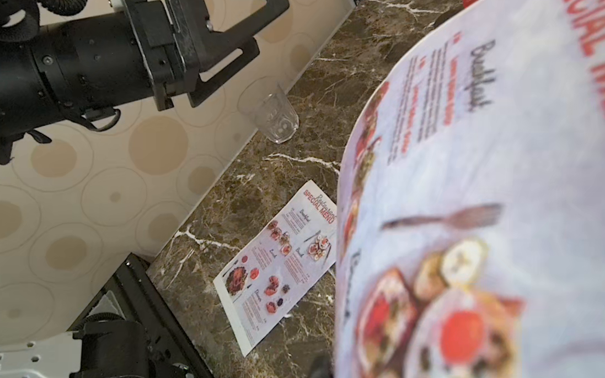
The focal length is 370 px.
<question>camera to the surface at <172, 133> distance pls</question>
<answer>Approximately 28.4 inches.</answer>
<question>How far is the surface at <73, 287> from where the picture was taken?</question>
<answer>Approximately 27.8 inches.</answer>
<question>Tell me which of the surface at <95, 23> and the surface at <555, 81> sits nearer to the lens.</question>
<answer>The surface at <555, 81>.</answer>
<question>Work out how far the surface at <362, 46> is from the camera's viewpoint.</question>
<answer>Approximately 28.0 inches.</answer>
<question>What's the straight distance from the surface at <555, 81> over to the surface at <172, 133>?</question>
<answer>Approximately 28.5 inches.</answer>
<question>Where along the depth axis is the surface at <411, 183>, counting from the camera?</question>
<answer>Approximately 3.1 inches.</answer>
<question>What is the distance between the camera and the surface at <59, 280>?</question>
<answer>Approximately 27.2 inches.</answer>
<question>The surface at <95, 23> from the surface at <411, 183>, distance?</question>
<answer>Approximately 9.7 inches.</answer>
